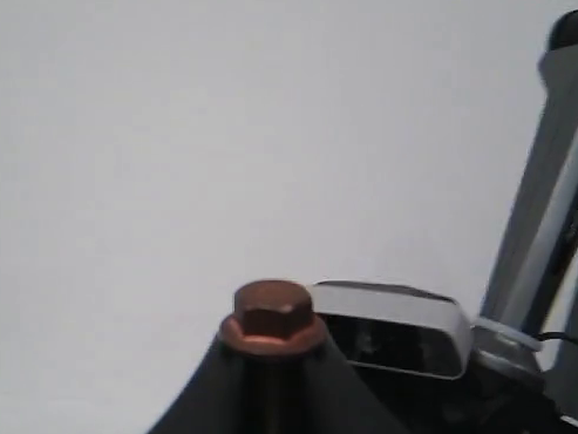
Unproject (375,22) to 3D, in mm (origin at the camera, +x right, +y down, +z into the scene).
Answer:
(99, -222, 667)

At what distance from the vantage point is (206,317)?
27.46 inches

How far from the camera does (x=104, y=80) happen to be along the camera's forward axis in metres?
0.67

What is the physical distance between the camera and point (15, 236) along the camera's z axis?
0.69 m

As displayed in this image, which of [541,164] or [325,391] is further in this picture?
[541,164]

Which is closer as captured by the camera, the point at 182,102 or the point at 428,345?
the point at 428,345

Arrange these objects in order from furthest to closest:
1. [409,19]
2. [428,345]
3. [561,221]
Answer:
1. [409,19]
2. [561,221]
3. [428,345]

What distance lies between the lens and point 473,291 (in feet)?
2.27

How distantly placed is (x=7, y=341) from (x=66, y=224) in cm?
16.6

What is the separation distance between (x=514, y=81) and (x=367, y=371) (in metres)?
0.54

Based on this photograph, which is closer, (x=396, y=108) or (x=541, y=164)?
(x=541, y=164)

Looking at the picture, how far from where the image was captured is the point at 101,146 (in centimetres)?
68.2

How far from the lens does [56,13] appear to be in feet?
2.18

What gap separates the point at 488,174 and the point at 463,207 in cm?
4.6

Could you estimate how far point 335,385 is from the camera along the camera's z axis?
0.09 metres

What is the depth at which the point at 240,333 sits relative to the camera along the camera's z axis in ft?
0.33

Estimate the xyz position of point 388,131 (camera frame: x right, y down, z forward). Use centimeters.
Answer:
(11.6, -9.9, 67.8)

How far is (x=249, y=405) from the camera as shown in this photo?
9.8 centimetres

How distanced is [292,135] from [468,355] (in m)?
0.50

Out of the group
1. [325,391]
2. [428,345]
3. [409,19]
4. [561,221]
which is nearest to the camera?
[325,391]

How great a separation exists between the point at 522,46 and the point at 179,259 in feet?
1.52

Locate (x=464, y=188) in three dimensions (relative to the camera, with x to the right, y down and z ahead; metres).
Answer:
(0.203, -0.033, 0.681)

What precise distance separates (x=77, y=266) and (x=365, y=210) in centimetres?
35.3
